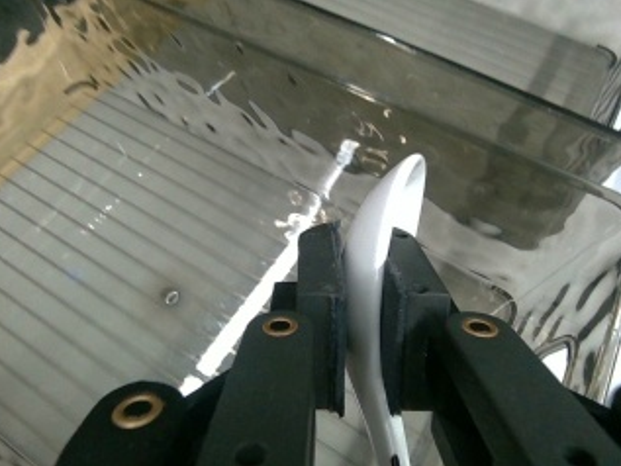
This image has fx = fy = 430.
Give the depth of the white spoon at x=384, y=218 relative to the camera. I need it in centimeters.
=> 10 cm
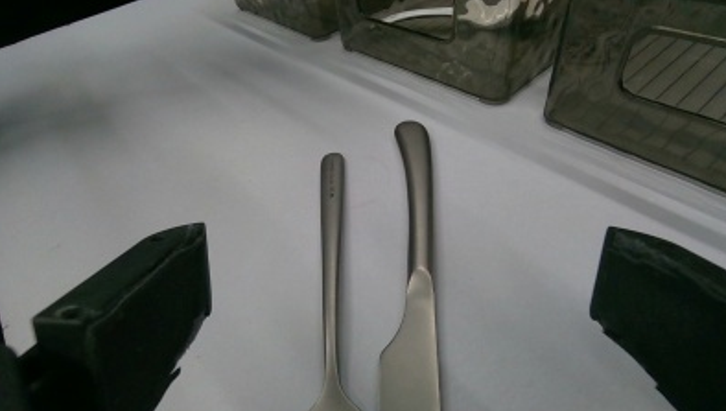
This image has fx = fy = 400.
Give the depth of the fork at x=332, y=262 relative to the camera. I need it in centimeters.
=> 18 cm
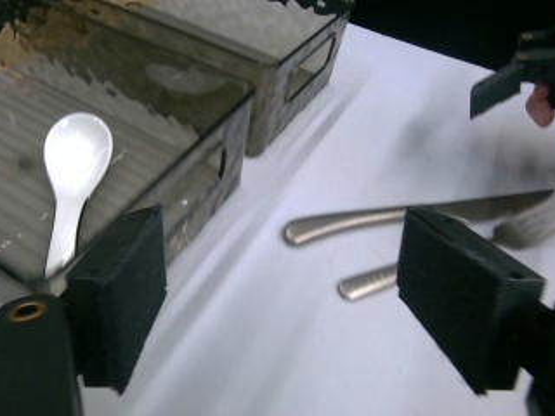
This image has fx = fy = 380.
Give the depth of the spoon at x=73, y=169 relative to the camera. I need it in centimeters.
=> 23 cm
